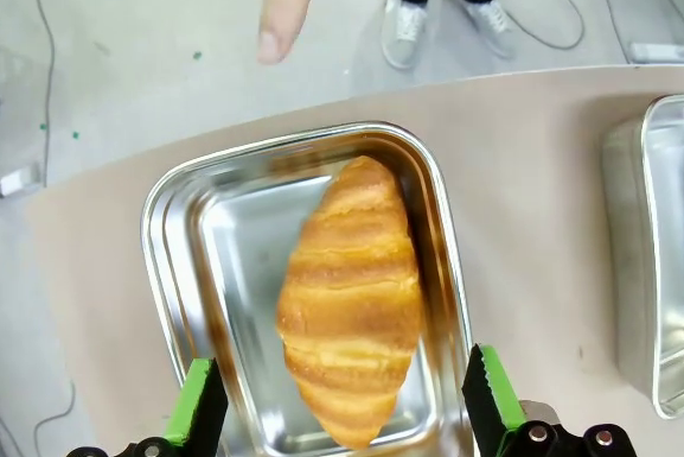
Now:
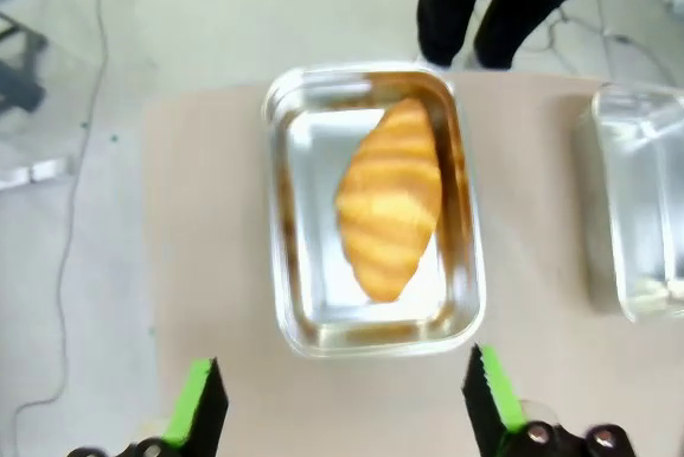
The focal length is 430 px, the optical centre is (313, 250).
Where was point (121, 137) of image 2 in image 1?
[81, 133]
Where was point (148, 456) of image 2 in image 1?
on the gripper
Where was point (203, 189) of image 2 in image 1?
[111, 309]
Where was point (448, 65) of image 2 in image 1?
[425, 1]
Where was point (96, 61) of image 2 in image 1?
[43, 56]
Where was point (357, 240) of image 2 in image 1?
[309, 388]
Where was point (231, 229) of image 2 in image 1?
[156, 357]
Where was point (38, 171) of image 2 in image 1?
[5, 185]
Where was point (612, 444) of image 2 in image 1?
on the gripper
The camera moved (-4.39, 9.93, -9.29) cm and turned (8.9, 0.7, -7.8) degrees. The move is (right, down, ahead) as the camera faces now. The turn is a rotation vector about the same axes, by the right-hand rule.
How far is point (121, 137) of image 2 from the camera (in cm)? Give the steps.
In image 1: (81, 133)
Lens distortion: too large to triangulate
Estimated depth: about 123.3 cm
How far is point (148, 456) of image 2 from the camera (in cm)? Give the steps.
In image 1: it moves with the camera, so can't triangulate
Estimated depth: about 9.4 cm
